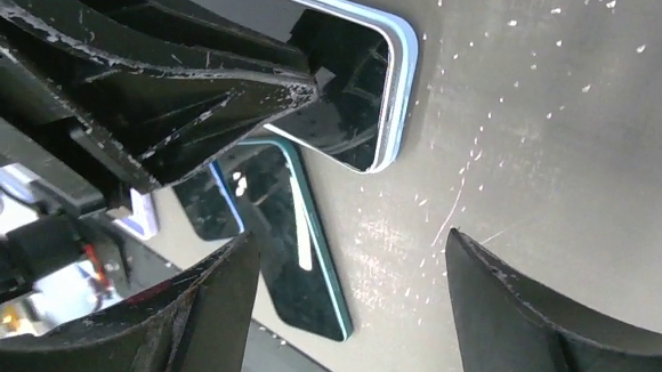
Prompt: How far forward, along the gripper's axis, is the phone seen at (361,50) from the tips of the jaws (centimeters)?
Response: 8.7 centimeters

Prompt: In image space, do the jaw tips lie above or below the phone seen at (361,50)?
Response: below

